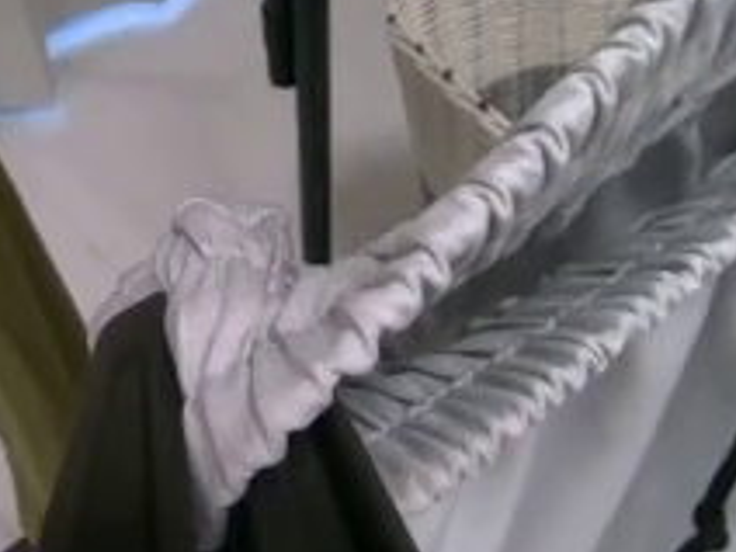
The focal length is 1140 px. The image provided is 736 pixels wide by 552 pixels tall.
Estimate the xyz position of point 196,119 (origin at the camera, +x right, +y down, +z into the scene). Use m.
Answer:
(-0.214, -0.193, 1.406)

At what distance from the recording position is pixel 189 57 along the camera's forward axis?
58.14 inches

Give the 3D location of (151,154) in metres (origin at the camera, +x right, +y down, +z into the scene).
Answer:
(-0.264, -0.149, 1.369)

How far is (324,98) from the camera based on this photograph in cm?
82.8

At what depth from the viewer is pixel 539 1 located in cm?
96.5

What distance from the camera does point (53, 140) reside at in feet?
4.549

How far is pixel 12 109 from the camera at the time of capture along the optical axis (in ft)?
4.584

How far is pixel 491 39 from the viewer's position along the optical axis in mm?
978

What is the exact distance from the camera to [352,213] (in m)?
1.319

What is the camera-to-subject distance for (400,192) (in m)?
1.344

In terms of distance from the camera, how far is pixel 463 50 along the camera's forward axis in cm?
97.1

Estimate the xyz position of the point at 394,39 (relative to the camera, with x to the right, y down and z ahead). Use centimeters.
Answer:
(1.3, -16.6, 84.1)
